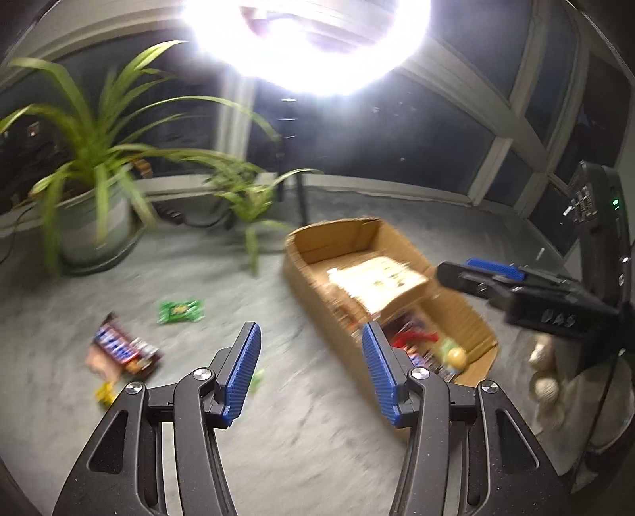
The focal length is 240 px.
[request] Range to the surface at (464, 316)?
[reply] 271 millimeters
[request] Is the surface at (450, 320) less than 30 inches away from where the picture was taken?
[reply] yep
